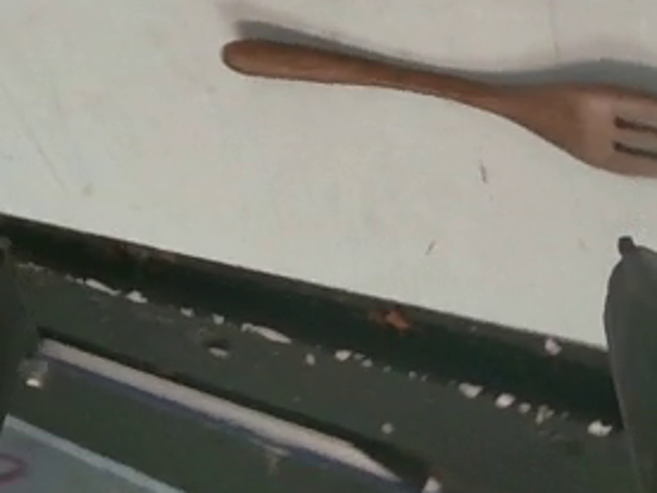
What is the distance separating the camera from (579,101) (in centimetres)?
26.3

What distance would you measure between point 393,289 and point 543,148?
0.292 ft

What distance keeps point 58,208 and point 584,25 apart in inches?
10.87

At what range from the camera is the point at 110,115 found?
398 mm

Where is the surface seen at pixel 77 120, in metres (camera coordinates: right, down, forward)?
(-0.102, -0.052, 0.413)

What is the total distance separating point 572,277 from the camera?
0.31m

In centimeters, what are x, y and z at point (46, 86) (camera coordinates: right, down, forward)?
(-11.5, -6.5, 41.4)

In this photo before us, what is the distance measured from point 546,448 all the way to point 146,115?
0.19 metres

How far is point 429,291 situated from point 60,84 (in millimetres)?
173

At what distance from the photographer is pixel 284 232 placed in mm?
374

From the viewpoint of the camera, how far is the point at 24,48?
16.12 inches

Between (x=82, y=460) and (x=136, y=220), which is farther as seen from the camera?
(x=82, y=460)

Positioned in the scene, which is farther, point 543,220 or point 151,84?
point 151,84

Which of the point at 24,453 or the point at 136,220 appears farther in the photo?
the point at 24,453

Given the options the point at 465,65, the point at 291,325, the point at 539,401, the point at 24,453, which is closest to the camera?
the point at 465,65

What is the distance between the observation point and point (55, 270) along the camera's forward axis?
48.7 cm

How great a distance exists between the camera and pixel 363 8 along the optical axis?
29.8cm

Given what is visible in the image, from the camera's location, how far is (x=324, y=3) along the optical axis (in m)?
0.30

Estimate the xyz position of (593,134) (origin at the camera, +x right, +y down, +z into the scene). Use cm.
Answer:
(6.9, -2.9, 26.6)

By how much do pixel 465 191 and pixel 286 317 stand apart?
0.12m

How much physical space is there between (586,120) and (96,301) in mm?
281

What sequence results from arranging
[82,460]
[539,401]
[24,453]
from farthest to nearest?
1. [24,453]
2. [82,460]
3. [539,401]

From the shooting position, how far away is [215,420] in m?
0.47
